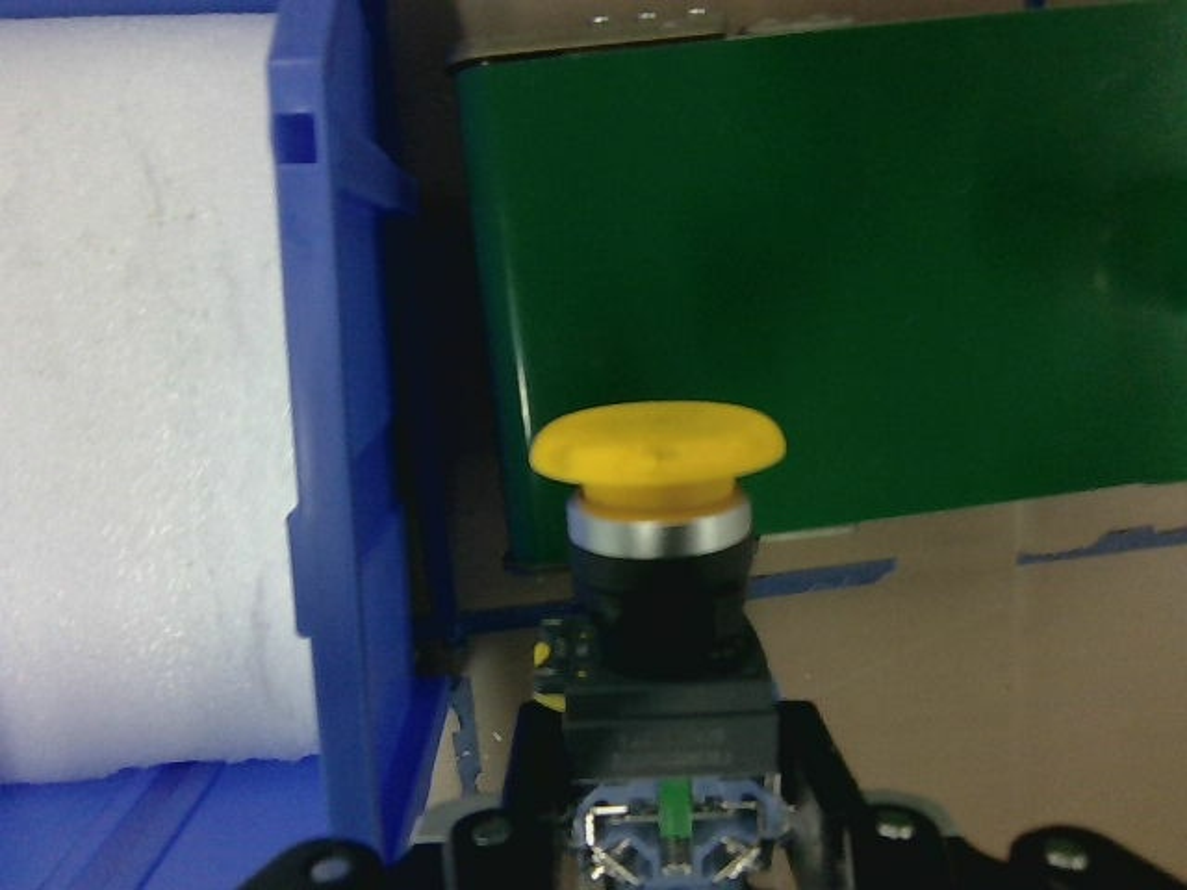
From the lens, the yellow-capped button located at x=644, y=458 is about 0.14 m away.
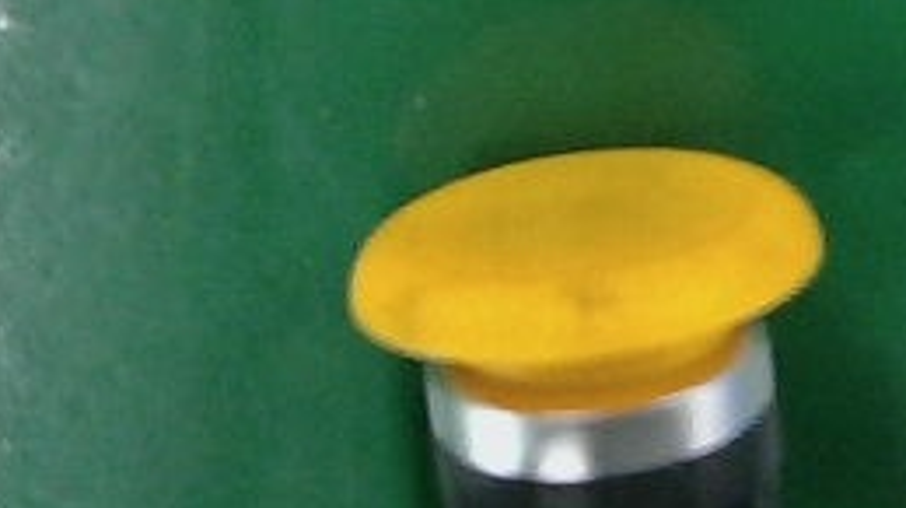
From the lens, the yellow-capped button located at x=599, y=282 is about 0.14 m away.
